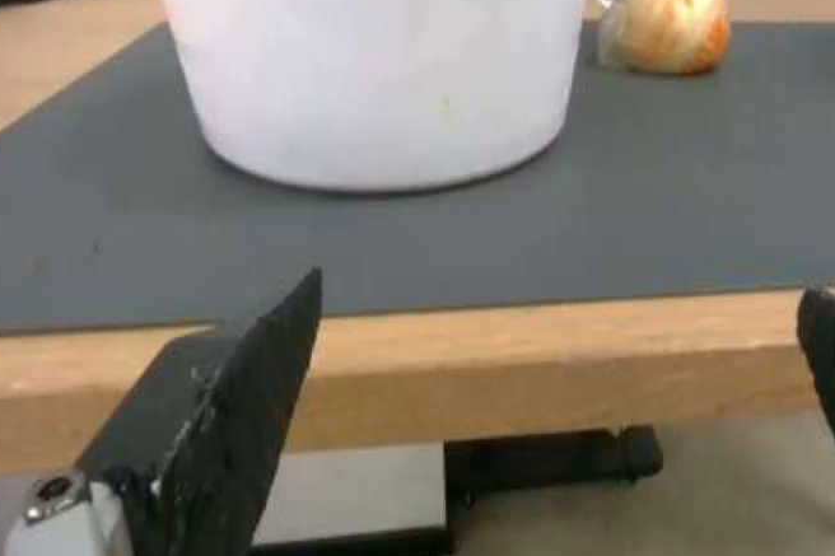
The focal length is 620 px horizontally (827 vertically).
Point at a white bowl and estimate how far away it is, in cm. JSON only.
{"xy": [377, 22], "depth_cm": 23.6}
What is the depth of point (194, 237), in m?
0.25
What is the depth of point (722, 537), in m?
1.22
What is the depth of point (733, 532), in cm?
123.3
